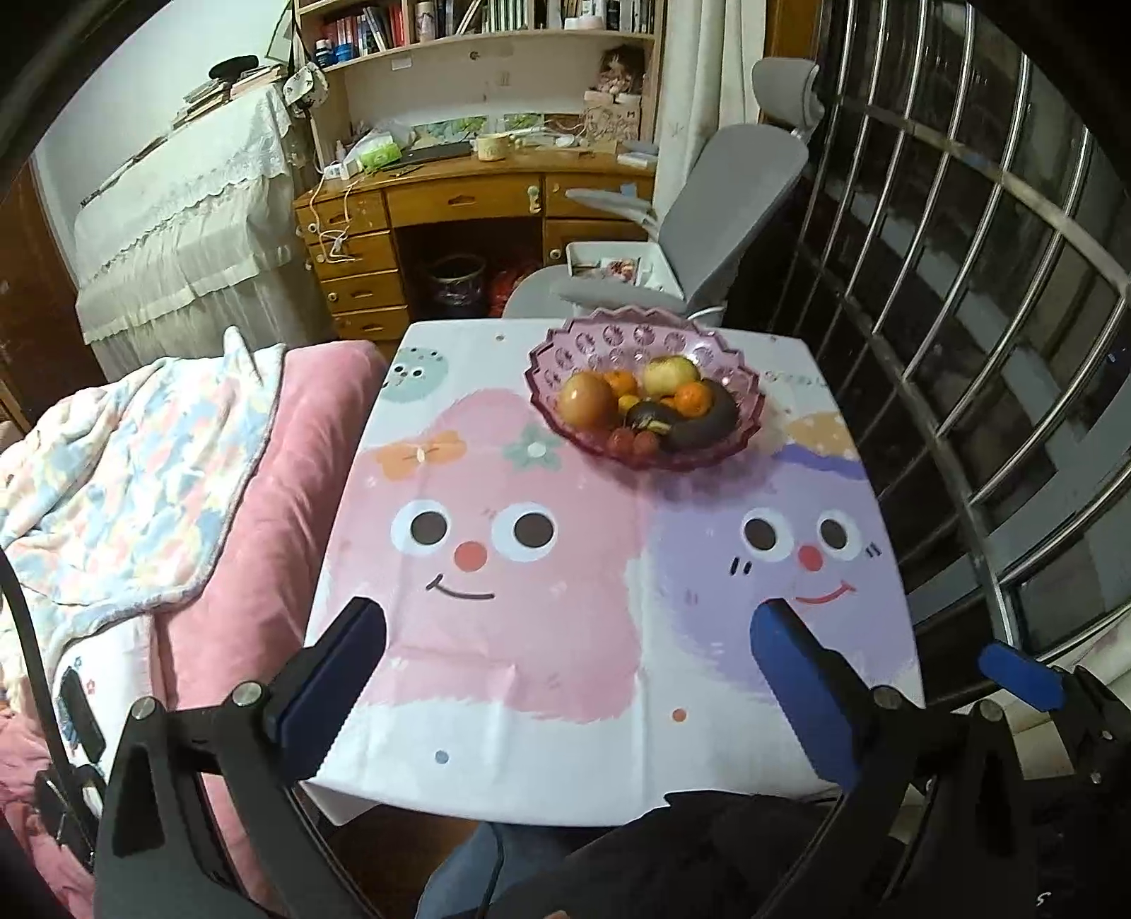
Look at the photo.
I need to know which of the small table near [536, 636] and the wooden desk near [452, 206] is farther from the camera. the wooden desk
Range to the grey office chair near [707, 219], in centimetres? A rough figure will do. 75 centimetres
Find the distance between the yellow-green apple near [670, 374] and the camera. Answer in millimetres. 484 millimetres
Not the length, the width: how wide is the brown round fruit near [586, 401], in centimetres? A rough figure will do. 6 centimetres
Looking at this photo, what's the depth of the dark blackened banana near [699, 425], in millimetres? 431 millimetres
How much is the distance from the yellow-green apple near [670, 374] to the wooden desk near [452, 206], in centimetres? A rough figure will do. 105 centimetres
